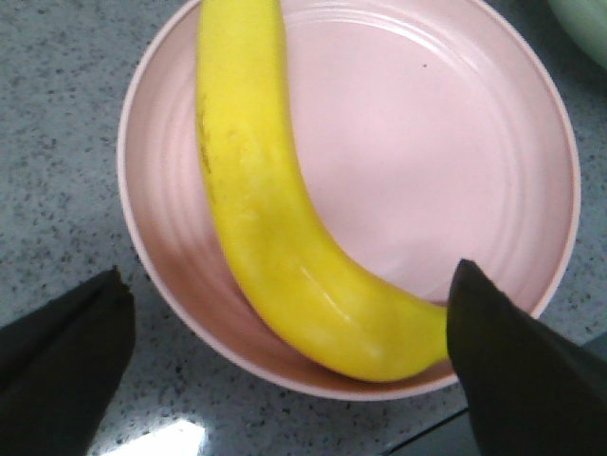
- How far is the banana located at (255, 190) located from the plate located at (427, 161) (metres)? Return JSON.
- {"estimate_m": 0.096}
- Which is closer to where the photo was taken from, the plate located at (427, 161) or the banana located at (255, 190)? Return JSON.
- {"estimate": "banana"}
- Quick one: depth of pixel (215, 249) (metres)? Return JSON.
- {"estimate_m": 0.197}
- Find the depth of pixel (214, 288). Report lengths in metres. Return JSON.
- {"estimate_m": 0.189}
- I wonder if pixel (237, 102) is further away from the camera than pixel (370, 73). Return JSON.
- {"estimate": false}
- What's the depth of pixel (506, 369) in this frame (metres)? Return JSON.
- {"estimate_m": 0.082}
